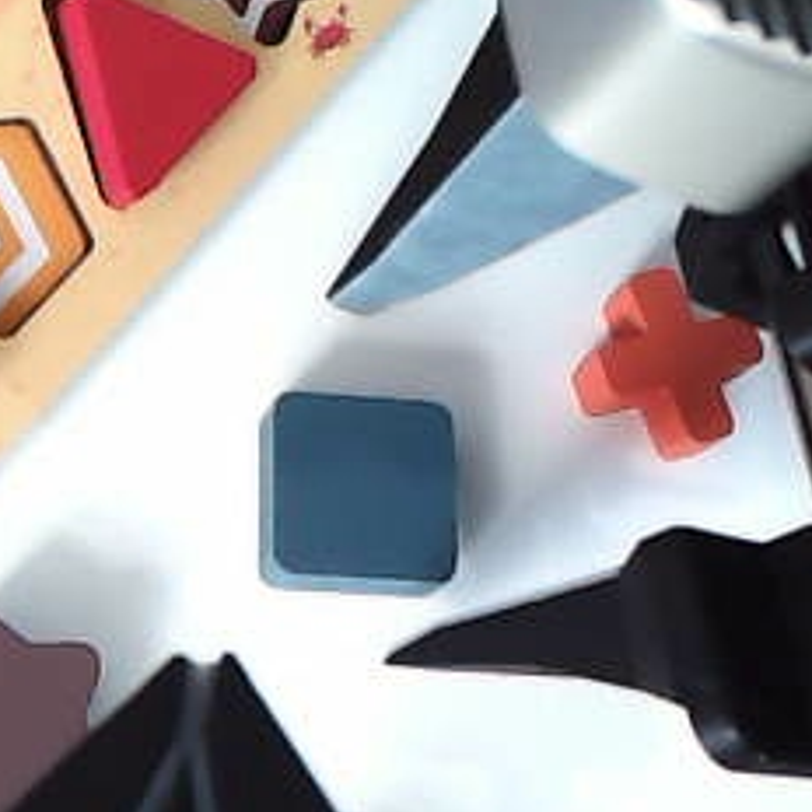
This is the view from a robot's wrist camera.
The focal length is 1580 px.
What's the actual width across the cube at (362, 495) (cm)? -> roughly 3.5 cm
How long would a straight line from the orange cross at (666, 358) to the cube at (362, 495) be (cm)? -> Roughly 6.5 cm in a straight line.
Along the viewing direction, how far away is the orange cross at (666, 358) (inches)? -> Depth: 11.3 in.
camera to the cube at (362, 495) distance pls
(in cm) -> The cube at (362, 495) sits about 26.6 cm away.
